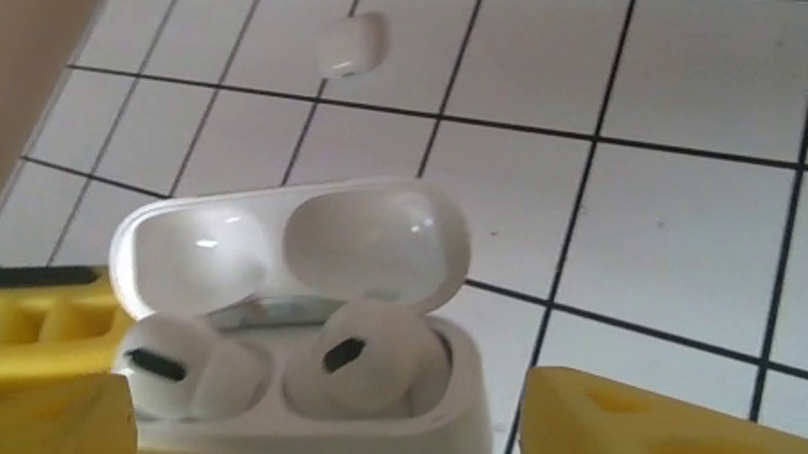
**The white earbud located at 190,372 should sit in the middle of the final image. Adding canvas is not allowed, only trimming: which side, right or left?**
Right

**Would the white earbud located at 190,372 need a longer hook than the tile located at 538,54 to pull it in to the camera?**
No

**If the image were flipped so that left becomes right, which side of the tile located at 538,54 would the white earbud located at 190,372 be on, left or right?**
Right

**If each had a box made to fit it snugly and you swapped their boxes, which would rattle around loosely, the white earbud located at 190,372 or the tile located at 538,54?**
The white earbud

